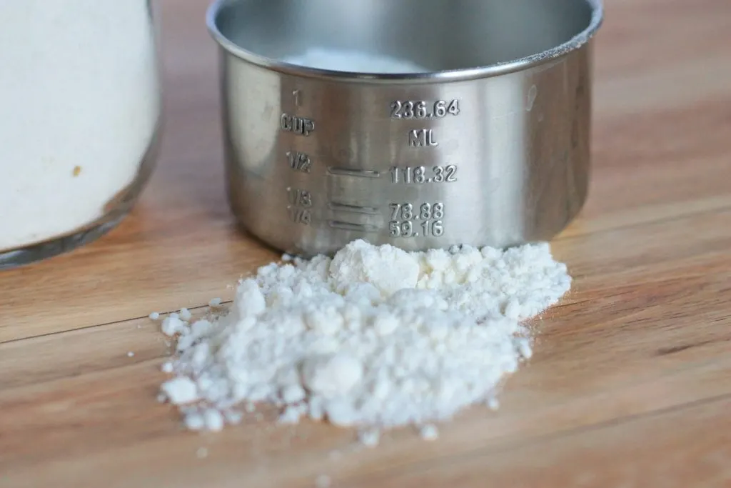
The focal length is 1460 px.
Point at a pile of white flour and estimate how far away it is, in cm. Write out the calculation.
Position in the image: (363, 337)
Edges: (161, 387), (568, 287)
Span in pixels = √((568 - 161)² + (387 - 287)²) = 419 px
Physical span ≈ 8.5 cm
Depth = focal length · physical span / span in pixels = 1460 · 8.5 / 419 = 29.6 cm
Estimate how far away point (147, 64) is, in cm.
34.2
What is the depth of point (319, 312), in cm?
29.7
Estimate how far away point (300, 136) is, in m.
0.325
